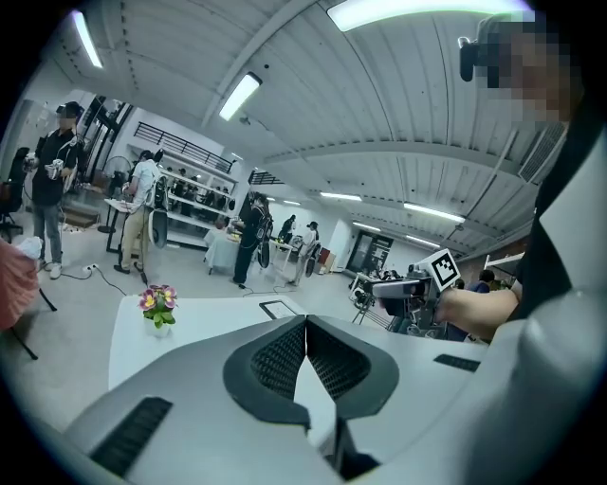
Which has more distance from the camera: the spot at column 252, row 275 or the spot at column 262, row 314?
the spot at column 252, row 275
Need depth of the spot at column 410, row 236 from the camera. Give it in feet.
14.2 ft
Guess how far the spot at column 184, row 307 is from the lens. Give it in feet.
1.4 ft
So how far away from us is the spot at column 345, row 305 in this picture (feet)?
10.5 ft
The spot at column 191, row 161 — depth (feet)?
7.8 ft
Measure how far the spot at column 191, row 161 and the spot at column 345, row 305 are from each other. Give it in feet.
15.8 ft
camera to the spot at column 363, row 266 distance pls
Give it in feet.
17.0 ft
